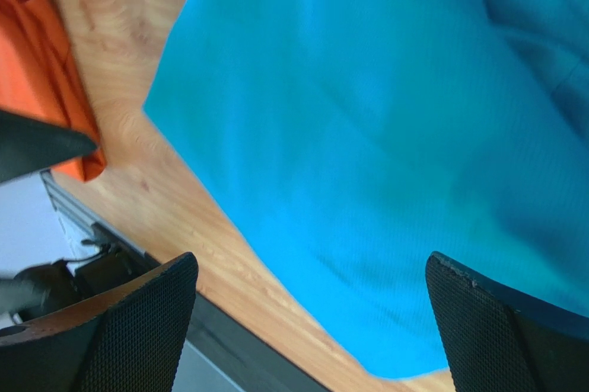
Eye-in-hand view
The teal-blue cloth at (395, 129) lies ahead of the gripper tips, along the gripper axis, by 47mm.
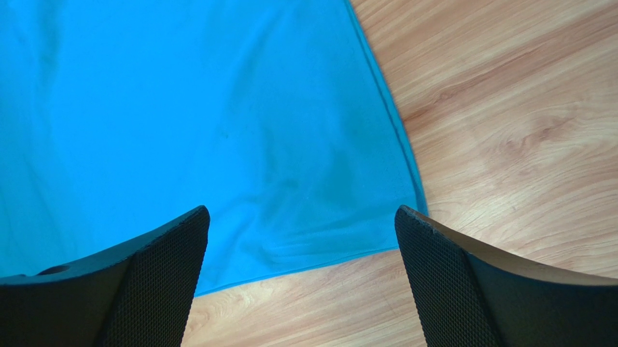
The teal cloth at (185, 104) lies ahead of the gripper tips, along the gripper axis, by 168mm.
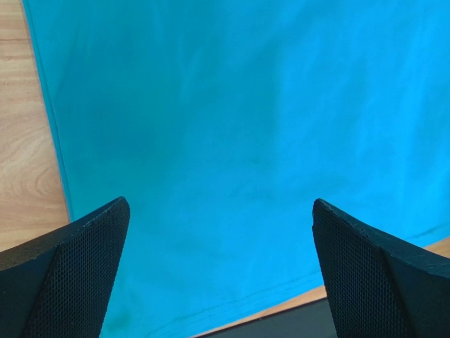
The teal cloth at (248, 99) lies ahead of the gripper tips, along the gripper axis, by 117mm.
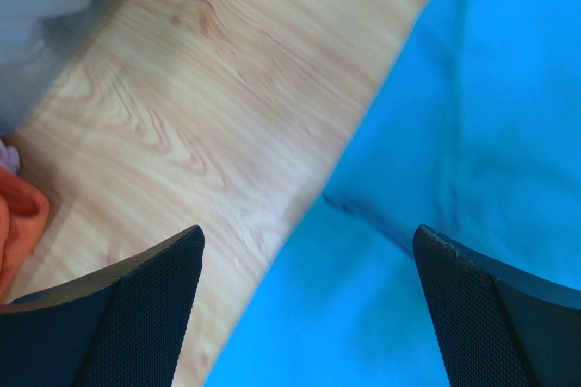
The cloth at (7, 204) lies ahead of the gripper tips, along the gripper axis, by 56mm.
